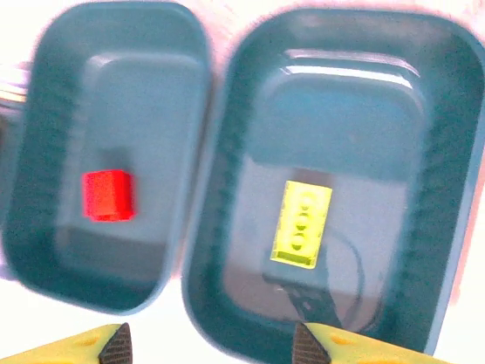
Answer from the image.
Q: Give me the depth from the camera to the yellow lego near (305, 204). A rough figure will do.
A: I'd estimate 27cm.
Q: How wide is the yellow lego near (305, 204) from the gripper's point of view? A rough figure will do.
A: About 3cm across.
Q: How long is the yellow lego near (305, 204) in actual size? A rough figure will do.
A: Somewhere around 7cm.
